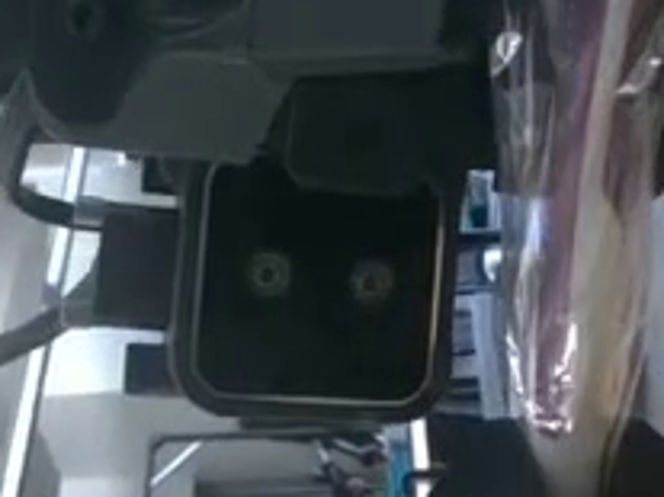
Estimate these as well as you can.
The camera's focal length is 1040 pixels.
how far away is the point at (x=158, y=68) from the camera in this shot Roughly 13.6 centimetres
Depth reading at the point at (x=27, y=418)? Roughly 432.5 centimetres
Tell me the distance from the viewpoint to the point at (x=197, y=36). Roughly 13.3 centimetres
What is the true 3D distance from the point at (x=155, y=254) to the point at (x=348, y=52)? Roughly 8.0 centimetres
